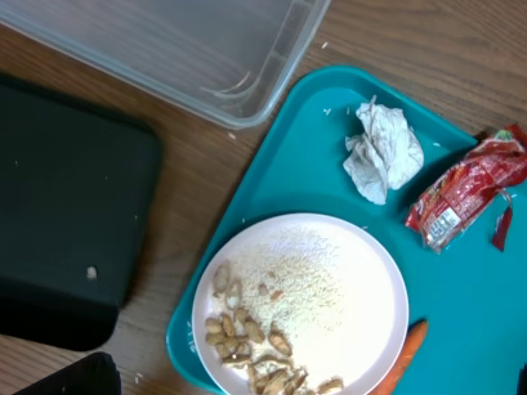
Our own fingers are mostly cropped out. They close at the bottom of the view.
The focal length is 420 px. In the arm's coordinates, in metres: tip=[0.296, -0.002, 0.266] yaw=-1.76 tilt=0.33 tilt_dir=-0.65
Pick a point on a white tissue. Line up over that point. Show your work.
White tissue: pixel (385, 161)
Going straight down, the gripper lands at: (271, 221)
Gap right in the picture ≈ 0.088 m
Gap up in the picture ≈ 0.049 m
Picture right, in the arm's axes = (cos(yaw), sin(yaw)) = (cos(-1.76), sin(-1.76)) = (-0.188, -0.982)
Picture up, in the arm's axes = (-sin(yaw), cos(yaw)) = (0.982, -0.188)
Move = gap right × picture right + gap up × picture up = 0.088 × (-0.188, -0.982) + 0.049 × (0.982, -0.188) = (0.032, -0.096) m
New position = tip + move = (0.296, -0.002) + (0.032, -0.096) = (0.328, -0.098) m
Length of the move = √(0.032² + (-0.096)²) = 0.101 m
Lined up already (within 0.02 m)? 0.101 ≥ 0.02, so no
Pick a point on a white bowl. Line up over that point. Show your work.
White bowl: pixel (367, 265)
Going straight down, the gripper lands at: (271, 221)
Gap right in the picture ≈ 0.084 m
Gap up in the picture ≈ -0.042 m
Picture right, in the arm's axes = (cos(yaw), sin(yaw)) = (cos(-1.76), sin(-1.76)) = (-0.188, -0.982)
Picture up, in the arm's axes = (-sin(yaw), cos(yaw)) = (0.982, -0.188)
Move = gap right × picture right + gap up × picture up = 0.084 × (-0.188, -0.982) + (-0.042) × (0.982, -0.188) = (-0.057, -0.075) m
New position = tip + move = (0.296, -0.002) + (-0.057, -0.075) = (0.239, -0.077) m
Length of the move = √((-0.057)² + (-0.075)²) = 0.094 m
Lined up already (within 0.02 m)? 0.094 ≥ 0.02, so no
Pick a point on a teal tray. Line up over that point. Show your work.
Teal tray: pixel (512, 304)
Going straight down, the gripper lands at: (271, 221)
Gap right in the picture ≈ 0.231 m
Gap up in the picture ≈ -0.086 m
Picture right, in the arm's axes = (cos(yaw), sin(yaw)) = (cos(-1.76), sin(-1.76)) = (-0.188, -0.982)
Picture up, in the arm's axes = (-sin(yaw), cos(yaw)) = (0.982, -0.188)
Move = gap right × picture right + gap up × picture up = 0.231 × (-0.188, -0.982) + (-0.086) × (0.982, -0.188) = (-0.128, -0.211) m
New position = tip + move = (0.296, -0.002) + (-0.128, -0.211) = (0.168, -0.213) m
Length of the move = √((-0.128)² + (-0.211)²) = 0.247 m
Lined up already (within 0.02 m)? 0.247 ≥ 0.02, so no
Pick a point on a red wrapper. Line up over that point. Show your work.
Red wrapper: pixel (496, 165)
Going straight down, the gripper lands at: (271, 221)
Gap right in the picture ≈ 0.190 m
Gap up in the picture ≈ 0.046 m
Picture right, in the arm's axes = (cos(yaw), sin(yaw)) = (cos(-1.76), sin(-1.76)) = (-0.188, -0.982)
Picture up, in the arm's axes = (-sin(yaw), cos(yaw)) = (0.982, -0.188)
Move = gap right × picture right + gap up × picture up = 0.190 × (-0.188, -0.982) + 0.046 × (0.982, -0.188) = (0.009, -0.195) m
New position = tip + move = (0.296, -0.002) + (0.009, -0.195) = (0.305, -0.197) m
Length of the move = √(0.009² + (-0.195)²) = 0.195 m
Lined up already (within 0.02 m)? 0.195 ≥ 0.02, so no
